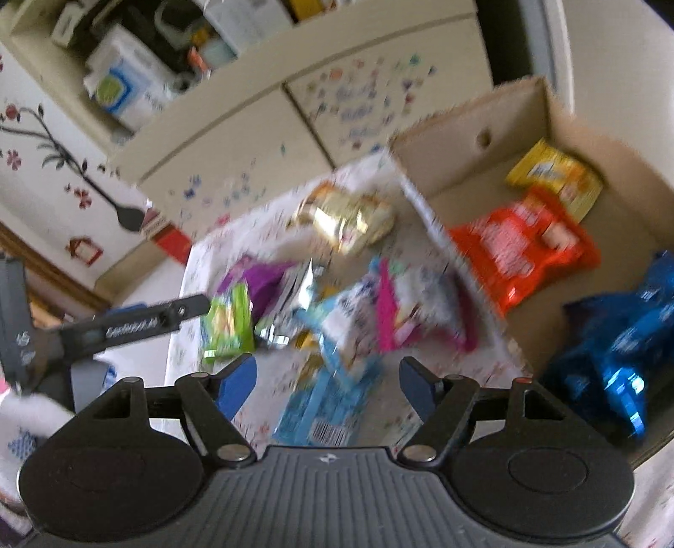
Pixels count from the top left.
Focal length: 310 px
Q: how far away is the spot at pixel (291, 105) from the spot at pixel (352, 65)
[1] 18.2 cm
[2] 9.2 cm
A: 2
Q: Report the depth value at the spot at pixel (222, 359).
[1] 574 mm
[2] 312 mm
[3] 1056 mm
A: 2
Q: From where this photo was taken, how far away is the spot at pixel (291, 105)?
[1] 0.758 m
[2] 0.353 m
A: 2
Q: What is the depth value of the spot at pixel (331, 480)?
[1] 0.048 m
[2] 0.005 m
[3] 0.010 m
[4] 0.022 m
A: 1
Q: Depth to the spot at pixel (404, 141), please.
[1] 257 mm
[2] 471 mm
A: 1
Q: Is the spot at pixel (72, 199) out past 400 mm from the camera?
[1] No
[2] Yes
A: 2
